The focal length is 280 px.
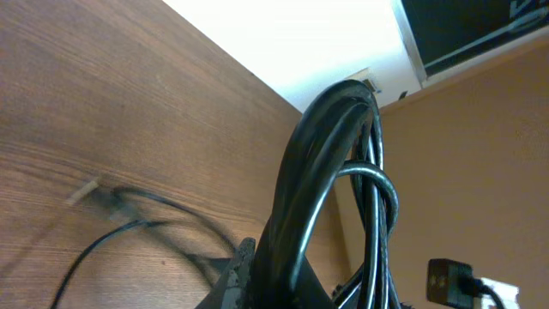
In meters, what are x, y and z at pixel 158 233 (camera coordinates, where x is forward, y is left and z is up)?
(0.389, 0.164, -0.109)

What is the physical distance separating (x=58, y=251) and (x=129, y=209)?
89 millimetres

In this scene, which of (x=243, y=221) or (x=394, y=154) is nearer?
(x=243, y=221)

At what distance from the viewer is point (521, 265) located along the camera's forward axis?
66.9 cm

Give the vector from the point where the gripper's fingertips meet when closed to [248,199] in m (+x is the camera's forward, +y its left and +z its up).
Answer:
(0.485, 0.055, -0.058)

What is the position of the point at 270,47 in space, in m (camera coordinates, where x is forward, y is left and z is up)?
(0.707, 0.011, 0.273)

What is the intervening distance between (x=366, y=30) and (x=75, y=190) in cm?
68.3

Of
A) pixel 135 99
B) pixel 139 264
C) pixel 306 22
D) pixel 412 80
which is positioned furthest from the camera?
pixel 412 80

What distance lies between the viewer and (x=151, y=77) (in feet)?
1.56

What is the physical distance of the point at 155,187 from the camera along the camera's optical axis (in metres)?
0.41

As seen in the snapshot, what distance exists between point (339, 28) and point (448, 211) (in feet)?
1.94

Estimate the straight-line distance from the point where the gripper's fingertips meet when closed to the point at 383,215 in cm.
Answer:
5.8

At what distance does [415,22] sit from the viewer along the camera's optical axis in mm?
746

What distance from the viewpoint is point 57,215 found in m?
0.30

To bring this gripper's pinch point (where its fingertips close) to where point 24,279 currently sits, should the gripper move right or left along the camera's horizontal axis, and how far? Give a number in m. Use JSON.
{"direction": "left", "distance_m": 0.237}

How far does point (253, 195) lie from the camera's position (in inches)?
23.55

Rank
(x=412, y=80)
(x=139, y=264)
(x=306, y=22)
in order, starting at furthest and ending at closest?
(x=412, y=80), (x=306, y=22), (x=139, y=264)

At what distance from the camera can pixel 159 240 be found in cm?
38.8

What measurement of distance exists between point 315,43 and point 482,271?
72.2 cm

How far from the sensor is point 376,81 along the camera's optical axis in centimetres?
86.4

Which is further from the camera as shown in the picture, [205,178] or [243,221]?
[243,221]

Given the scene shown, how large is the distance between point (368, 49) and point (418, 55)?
0.19 meters

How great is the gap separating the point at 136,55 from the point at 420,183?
827 millimetres

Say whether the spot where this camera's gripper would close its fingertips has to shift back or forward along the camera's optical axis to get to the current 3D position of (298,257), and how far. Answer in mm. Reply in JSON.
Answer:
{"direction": "back", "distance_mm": 25}

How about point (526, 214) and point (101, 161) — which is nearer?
point (101, 161)

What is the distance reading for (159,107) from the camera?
467 mm

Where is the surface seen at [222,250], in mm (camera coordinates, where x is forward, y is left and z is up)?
(476, 90, -163)
